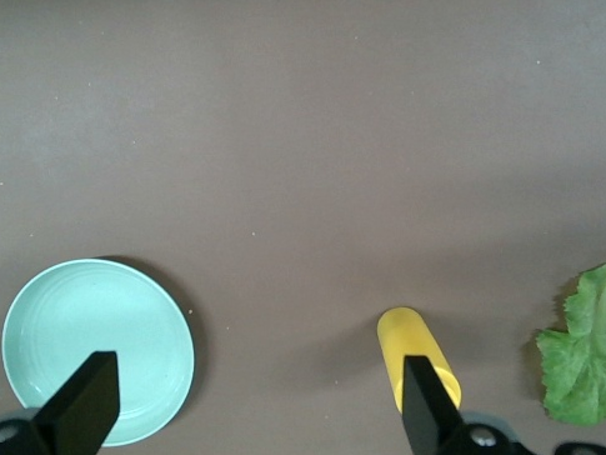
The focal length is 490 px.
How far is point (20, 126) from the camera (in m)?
0.490
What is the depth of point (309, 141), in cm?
47.3
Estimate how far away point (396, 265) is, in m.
0.482
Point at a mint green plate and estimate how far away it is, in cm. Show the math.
Location: (89, 305)
Opposite edges: (11, 305), (188, 390)
Apparent size = √((188 - 11)² + (390 - 305)²) = 196 px
Actual size ≈ 19.8 cm
Distance = focal length × actual size / apparent size = 490 × 19.8 / 196 = 49.5 cm
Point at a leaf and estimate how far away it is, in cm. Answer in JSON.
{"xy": [600, 374], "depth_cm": 47.3}
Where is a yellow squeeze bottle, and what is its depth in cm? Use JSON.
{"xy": [402, 331], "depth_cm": 42.6}
